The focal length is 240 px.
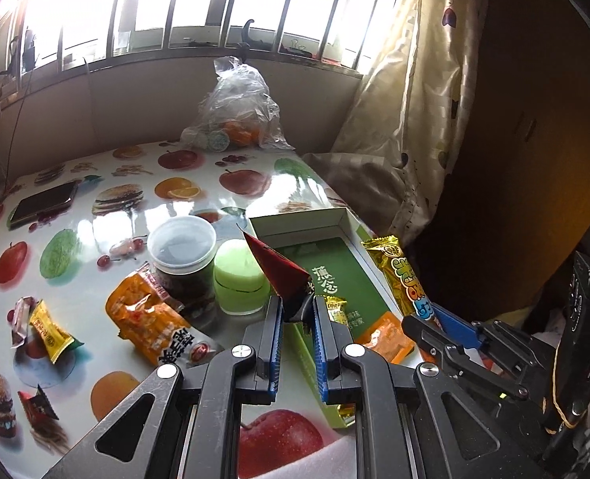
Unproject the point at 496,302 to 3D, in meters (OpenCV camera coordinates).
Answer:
(0.752, 0.231, 0.656)

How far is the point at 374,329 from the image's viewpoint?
249mm

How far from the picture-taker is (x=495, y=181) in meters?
0.606

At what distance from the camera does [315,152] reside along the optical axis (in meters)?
0.758

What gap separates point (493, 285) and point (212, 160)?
0.978 metres

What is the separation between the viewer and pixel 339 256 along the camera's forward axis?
1.059 feet

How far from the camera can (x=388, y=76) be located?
58.2 cm

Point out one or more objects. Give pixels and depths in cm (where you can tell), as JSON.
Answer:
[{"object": "dark red snack packet", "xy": [282, 273], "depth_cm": 11.2}, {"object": "plastic bag", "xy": [237, 111], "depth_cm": 42.6}, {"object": "curtain", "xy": [423, 115], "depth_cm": 53.8}, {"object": "clear jar", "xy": [181, 249]}, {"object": "open green box", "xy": [300, 218], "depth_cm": 32.3}, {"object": "phone", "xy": [43, 204]}]

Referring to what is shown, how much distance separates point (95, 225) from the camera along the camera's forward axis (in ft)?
0.876

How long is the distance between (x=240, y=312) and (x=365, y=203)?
52.6 cm

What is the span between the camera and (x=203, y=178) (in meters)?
0.397

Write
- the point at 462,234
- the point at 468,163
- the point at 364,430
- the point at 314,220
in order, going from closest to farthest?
the point at 364,430
the point at 314,220
the point at 468,163
the point at 462,234

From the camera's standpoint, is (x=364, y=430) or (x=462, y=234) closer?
(x=364, y=430)

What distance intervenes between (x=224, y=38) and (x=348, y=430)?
2.421ft

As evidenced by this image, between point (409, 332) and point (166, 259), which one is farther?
point (166, 259)

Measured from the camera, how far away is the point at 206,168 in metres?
0.423

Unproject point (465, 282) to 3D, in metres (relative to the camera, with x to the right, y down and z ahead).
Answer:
(0.666, 0.165, 0.773)

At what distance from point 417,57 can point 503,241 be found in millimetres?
656
